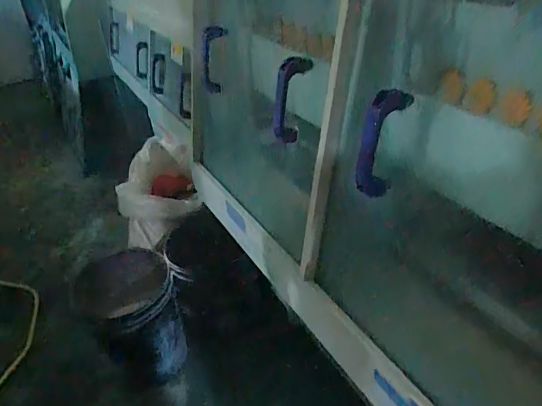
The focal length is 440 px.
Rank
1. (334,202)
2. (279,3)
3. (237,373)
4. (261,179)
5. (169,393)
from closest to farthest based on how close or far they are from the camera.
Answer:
(279,3)
(334,202)
(237,373)
(169,393)
(261,179)

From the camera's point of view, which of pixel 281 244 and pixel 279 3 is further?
pixel 281 244

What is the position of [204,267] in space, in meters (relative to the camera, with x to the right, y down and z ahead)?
(-0.198, 0.194, 1.313)

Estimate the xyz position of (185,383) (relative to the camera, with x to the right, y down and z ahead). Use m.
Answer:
(-0.234, 0.495, 1.200)

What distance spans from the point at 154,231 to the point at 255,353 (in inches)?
25.56

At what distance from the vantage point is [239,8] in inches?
20.41

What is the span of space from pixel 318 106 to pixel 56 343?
96.9 cm

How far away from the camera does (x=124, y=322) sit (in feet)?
3.985

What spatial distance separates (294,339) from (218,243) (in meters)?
0.402

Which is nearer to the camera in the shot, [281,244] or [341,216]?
[341,216]

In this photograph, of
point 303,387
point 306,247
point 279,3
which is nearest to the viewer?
point 279,3

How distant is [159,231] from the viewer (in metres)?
1.505

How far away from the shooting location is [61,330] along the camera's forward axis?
1.213 meters

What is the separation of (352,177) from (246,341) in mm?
556

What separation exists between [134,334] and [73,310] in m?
0.180

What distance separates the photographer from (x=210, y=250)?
1.268 m

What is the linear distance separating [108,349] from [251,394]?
1.467 ft

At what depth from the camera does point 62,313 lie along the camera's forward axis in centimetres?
122.3

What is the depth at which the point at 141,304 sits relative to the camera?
4.045ft

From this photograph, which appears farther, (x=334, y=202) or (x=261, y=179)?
(x=261, y=179)

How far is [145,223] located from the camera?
4.958 feet

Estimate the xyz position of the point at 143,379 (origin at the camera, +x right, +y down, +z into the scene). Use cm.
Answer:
(-36.1, 50.1, 124.1)

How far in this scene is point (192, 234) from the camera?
54.21 inches
